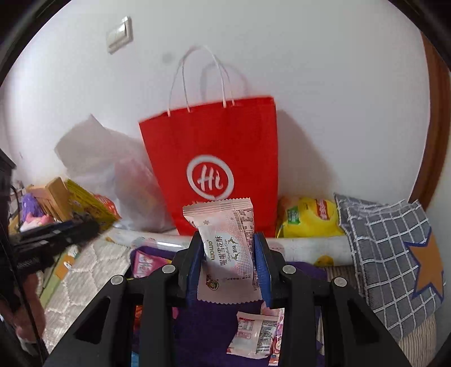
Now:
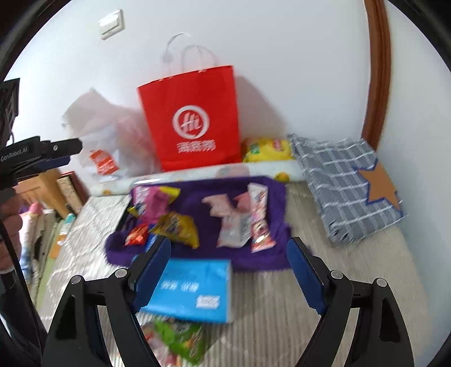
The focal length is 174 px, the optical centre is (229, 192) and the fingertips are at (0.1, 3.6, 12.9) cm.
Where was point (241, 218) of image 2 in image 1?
[263, 326]
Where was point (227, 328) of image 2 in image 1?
out of view
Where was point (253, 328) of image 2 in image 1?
out of view
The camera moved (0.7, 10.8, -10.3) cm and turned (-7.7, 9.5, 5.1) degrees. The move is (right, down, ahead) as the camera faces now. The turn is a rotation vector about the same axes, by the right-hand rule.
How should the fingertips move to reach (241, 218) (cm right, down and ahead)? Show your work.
In image 1: (263, 326)
Lens distortion: too large to triangulate
Depth by eye ≈ 31.6 cm
Right of the camera ≈ 2.4 cm
Down from the camera ≈ 4.8 cm
From the fingertips = (right, down, depth) - fingertips = (2.4, 4.8, 31.6) - (0.1, 3.6, 12.9) = (2.3, 1.2, 18.7) cm
Between the fingers? no
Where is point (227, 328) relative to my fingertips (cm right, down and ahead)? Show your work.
In image 1: out of view, so can't triangulate
Depth by eye ≈ 19.3 cm
Right of the camera ≈ -0.3 cm
Down from the camera ≈ 19.3 cm
From the fingertips = (right, down, depth) - fingertips = (-0.3, 19.3, 19.3) - (0.1, 3.6, 12.9) = (-0.4, 15.7, 6.4) cm
Between the fingers? no
